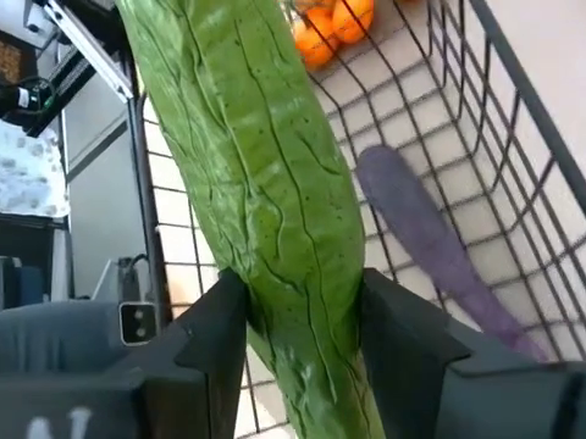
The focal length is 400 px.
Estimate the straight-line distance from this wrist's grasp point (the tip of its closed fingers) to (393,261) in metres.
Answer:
0.198

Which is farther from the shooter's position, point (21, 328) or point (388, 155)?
point (21, 328)

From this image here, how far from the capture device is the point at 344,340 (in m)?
0.097

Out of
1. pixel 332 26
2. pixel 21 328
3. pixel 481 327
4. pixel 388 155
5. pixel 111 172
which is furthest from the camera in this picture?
pixel 111 172

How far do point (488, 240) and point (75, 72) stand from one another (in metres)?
0.666

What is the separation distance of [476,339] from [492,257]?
0.711ft

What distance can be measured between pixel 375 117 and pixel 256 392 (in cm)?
25.3

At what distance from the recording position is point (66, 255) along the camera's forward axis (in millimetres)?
2440

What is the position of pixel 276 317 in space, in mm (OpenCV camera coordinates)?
(-4, 24, 95)

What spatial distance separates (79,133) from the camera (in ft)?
8.679

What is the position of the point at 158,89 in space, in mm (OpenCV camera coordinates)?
(-34, -33, 95)

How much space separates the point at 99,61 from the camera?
1.721ft

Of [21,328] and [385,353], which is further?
[21,328]

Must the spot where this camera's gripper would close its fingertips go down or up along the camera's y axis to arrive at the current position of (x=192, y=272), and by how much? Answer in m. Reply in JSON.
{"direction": "down", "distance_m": 0.040}

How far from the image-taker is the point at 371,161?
0.952 feet

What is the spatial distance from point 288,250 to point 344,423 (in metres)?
0.049

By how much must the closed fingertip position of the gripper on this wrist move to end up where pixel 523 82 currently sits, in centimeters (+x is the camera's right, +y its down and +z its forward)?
(8.4, -6.9, 4.2)

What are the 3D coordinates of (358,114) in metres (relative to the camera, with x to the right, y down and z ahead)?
(0.054, -0.089, 0.332)

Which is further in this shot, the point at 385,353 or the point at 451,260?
the point at 451,260

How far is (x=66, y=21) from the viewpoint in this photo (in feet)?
1.649

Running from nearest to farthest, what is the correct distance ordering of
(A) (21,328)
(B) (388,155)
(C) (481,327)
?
1. (C) (481,327)
2. (B) (388,155)
3. (A) (21,328)

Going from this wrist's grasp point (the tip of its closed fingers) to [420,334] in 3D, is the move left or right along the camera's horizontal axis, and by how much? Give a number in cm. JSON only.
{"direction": "right", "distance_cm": 2.1}

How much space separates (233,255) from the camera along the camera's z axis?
9.7 centimetres

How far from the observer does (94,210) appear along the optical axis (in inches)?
92.44

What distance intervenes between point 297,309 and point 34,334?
76.8 cm

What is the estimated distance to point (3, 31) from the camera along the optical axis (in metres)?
3.261

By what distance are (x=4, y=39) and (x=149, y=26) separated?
4.327 metres
